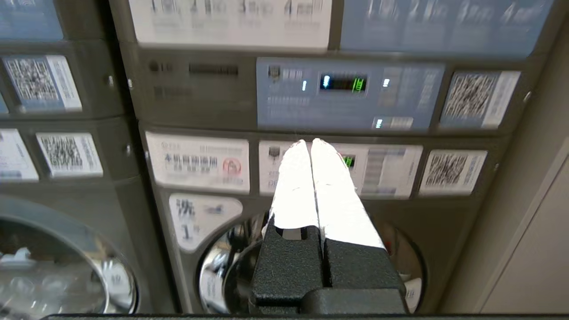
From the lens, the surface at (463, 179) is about 524 mm away.
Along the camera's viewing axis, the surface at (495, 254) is 613 mm out.
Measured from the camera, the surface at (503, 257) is 600 mm away.
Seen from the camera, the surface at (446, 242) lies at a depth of 606 mm.
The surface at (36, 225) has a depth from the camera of 611 mm.
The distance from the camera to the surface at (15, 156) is 521 mm.
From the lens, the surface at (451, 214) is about 566 mm away.
